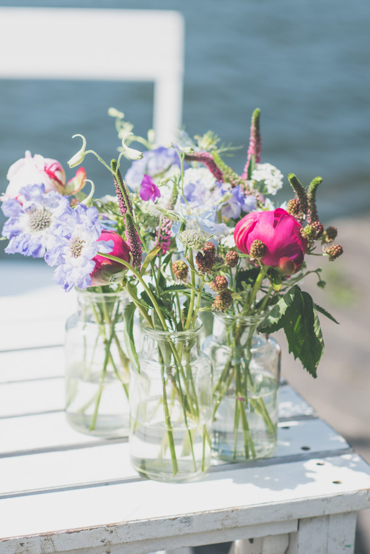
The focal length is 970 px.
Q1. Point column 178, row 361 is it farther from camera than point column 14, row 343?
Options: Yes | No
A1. No

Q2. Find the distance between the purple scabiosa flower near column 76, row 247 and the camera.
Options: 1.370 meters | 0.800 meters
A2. 0.800 meters

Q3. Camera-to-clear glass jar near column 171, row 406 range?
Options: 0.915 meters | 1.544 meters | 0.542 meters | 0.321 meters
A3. 0.915 meters

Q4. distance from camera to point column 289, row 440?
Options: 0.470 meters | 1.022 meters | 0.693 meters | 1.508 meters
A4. 1.022 meters

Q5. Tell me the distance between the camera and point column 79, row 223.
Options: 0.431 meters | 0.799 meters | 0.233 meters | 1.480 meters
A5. 0.799 meters

